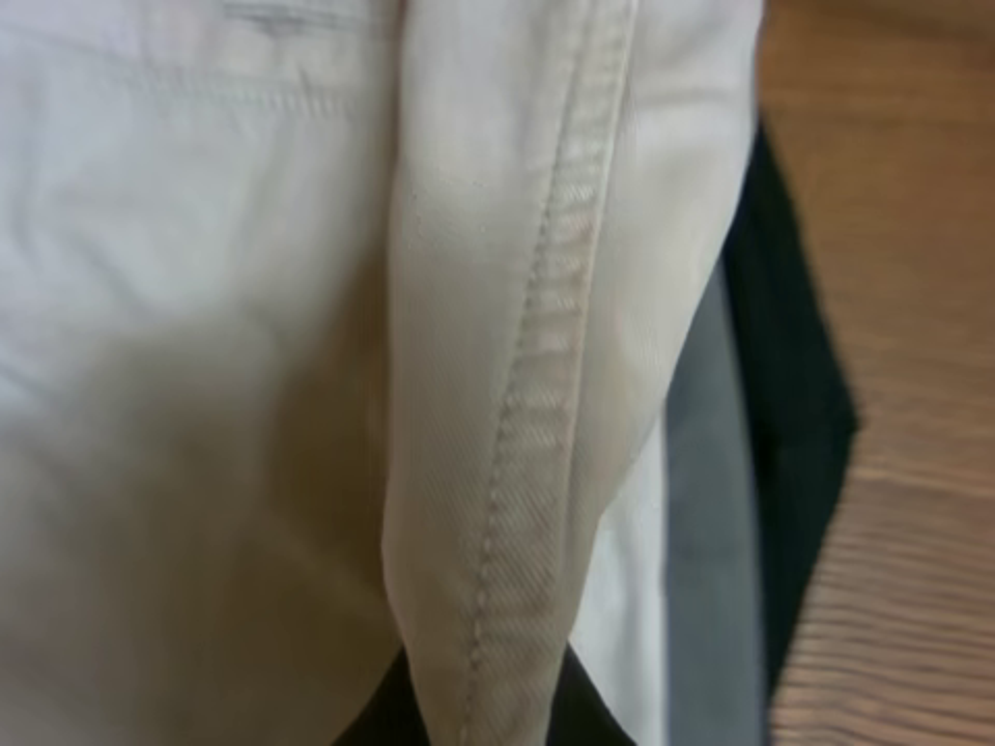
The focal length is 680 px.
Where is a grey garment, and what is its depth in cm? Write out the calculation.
Position in the image: (712, 572)
Edges: (669, 509), (753, 507)
Span in the image = √((753 − 669)² + (509 − 507)²) = 84 px
Physical span ≈ 1.9 cm
Distance from the camera = focal length × physical span ÷ span in the image = 680 × 1.9 ÷ 84 = 15.4 cm
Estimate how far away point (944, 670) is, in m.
0.18
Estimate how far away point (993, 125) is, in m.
0.23
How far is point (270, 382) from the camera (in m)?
0.19
